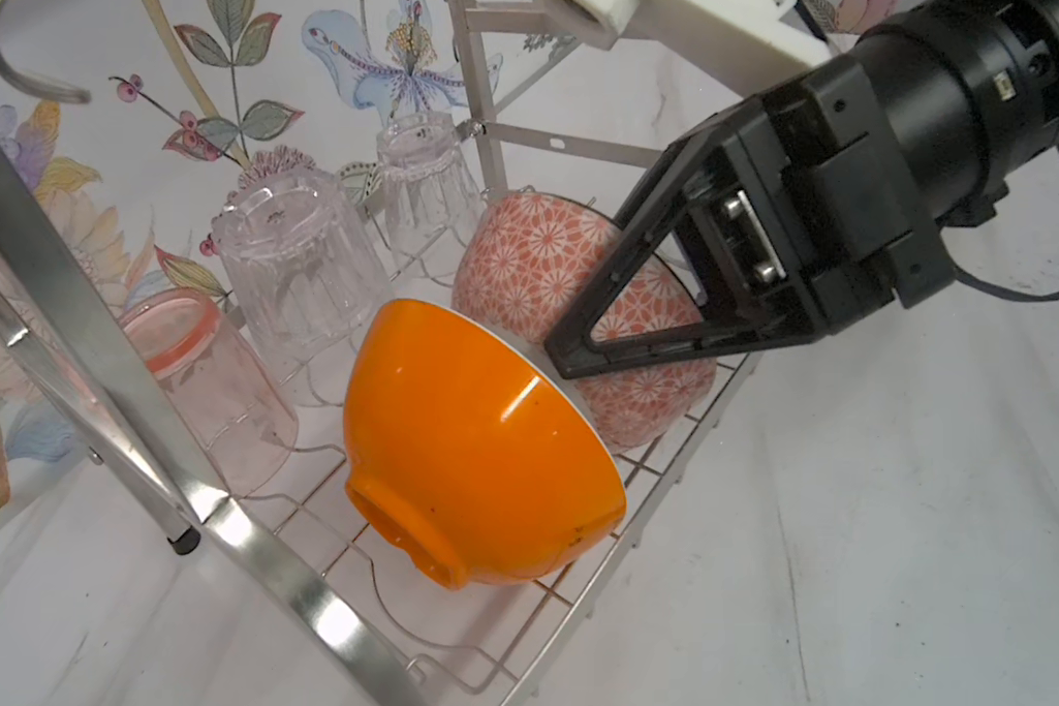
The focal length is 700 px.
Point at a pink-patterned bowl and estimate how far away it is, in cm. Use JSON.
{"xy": [543, 242], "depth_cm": 25.2}
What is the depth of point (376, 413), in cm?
23.7
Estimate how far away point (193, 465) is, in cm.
18.7
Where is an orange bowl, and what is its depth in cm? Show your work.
Pixel: (481, 470)
Endpoints: (359, 352), (568, 561)
Size in pixels = √((568 - 359)² + (561 - 352)²) = 296 px
Actual size ≈ 9.9 cm
Distance from the camera = focal length × actual size / size in pixels = 700 × 9.9 / 296 = 23.4 cm
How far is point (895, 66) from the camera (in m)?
0.20
